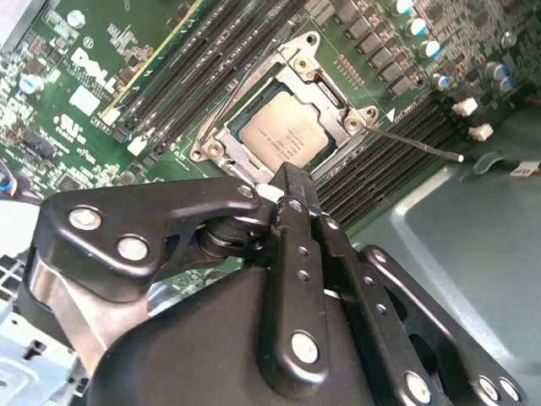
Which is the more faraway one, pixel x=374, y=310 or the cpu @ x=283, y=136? cpu @ x=283, y=136
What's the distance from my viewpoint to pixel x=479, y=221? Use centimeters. 18.5
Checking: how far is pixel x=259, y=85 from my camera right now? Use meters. 0.194
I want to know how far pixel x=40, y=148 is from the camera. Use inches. 7.9
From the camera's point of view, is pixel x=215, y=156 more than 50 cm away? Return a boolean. false
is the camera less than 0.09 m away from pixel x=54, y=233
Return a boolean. true
